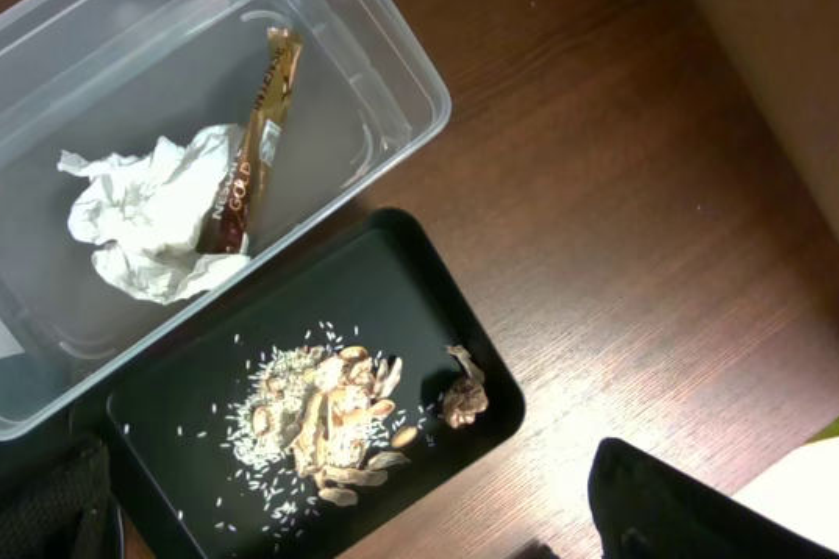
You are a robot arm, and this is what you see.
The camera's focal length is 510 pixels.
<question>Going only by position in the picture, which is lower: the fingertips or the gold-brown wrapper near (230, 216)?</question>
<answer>the fingertips</answer>
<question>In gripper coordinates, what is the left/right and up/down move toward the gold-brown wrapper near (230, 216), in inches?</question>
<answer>3.0 inches to the left / 1.2 inches down</answer>
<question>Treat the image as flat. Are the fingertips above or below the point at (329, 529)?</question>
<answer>above</answer>
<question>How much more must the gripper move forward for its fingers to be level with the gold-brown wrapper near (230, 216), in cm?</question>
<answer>24.6 centimeters</answer>
